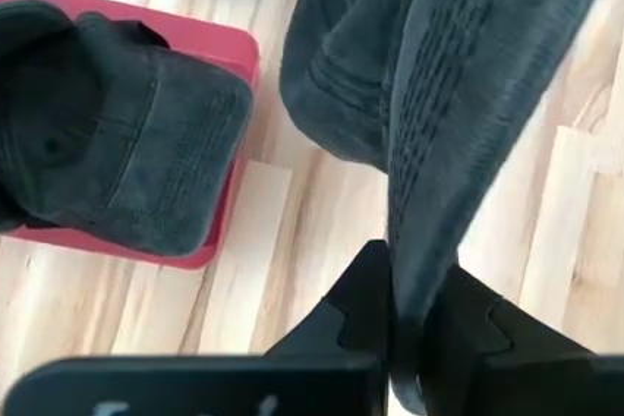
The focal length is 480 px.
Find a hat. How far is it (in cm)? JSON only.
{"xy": [71, 126], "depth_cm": 33.4}
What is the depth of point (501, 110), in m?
0.07
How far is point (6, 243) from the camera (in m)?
0.40
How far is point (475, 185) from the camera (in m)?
0.08
